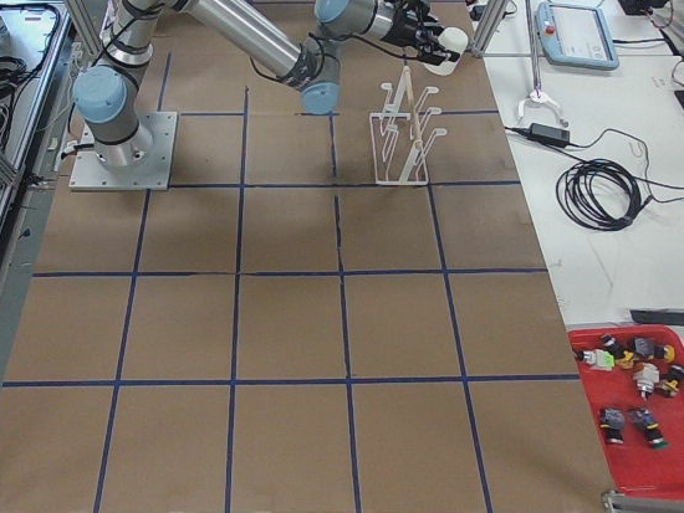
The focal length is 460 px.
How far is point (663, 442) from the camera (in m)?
0.921
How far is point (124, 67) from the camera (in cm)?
108.5
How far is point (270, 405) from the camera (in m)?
0.923
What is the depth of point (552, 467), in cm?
86.1
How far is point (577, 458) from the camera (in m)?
0.867
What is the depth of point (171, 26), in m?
1.483
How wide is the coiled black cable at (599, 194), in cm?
23.9
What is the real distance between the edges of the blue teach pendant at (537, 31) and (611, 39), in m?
0.236
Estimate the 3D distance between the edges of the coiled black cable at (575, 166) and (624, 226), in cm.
20.3
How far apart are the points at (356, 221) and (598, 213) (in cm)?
65.6
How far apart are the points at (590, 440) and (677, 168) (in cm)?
85.6
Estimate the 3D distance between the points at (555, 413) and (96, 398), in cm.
91.9
